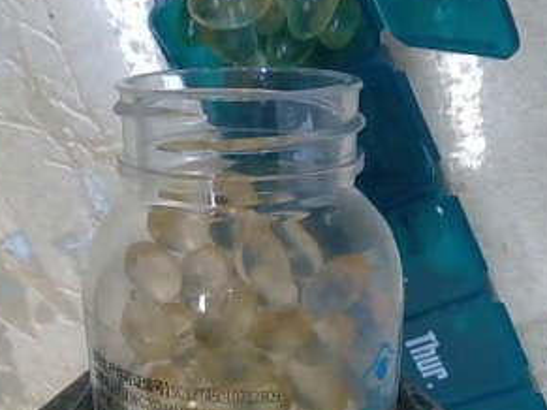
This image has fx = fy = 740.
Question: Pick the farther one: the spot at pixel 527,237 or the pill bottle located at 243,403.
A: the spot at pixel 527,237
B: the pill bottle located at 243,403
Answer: A: the spot at pixel 527,237

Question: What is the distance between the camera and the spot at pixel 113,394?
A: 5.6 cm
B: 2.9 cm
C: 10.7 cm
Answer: C: 10.7 cm

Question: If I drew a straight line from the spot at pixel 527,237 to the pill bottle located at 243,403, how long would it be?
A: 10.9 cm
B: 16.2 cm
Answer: A: 10.9 cm

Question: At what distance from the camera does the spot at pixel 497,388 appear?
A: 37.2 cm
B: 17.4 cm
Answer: B: 17.4 cm

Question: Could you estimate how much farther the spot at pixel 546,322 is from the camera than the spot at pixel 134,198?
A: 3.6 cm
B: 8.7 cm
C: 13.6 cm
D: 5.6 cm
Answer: B: 8.7 cm

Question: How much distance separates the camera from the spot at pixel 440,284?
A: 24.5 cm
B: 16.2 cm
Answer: B: 16.2 cm

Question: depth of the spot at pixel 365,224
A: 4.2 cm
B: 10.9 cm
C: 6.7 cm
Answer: B: 10.9 cm

